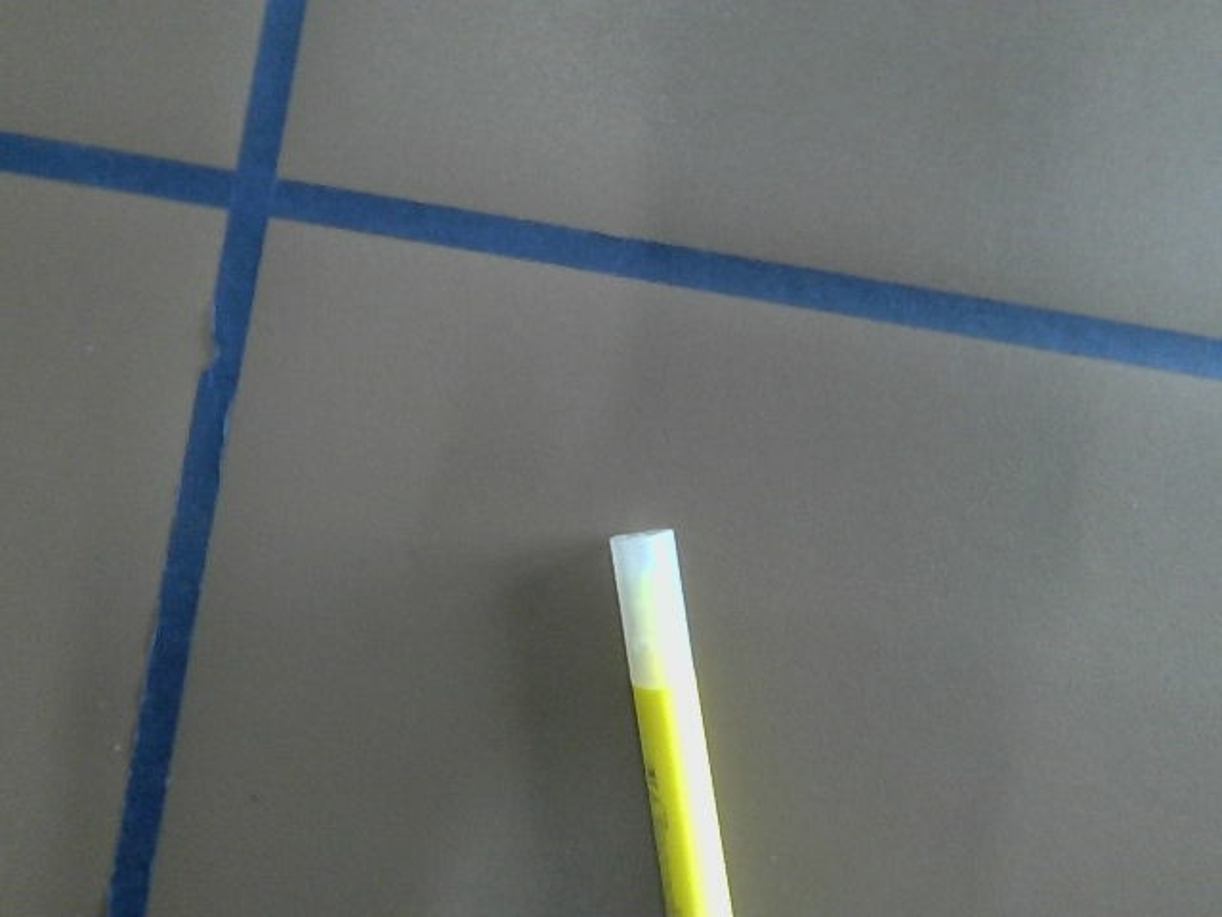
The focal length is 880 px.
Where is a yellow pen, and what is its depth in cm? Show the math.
Position in the image: (652, 610)
Edge pixels: (640, 731), (701, 721)
Size in pixels = √((701 − 640)² + (731 − 721)²) = 62 px
Actual size ≈ 1.5 cm
Depth = focal length × actual size ÷ size in pixels = 880 × 1.5 ÷ 62 = 21.3 cm
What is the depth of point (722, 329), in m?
0.221
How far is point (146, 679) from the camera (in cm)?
22.0
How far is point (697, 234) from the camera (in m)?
0.221
